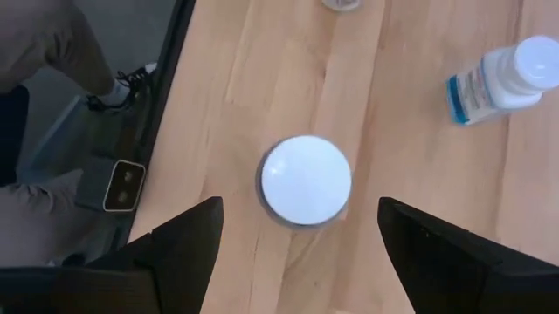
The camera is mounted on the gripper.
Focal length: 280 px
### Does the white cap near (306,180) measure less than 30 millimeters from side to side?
No.

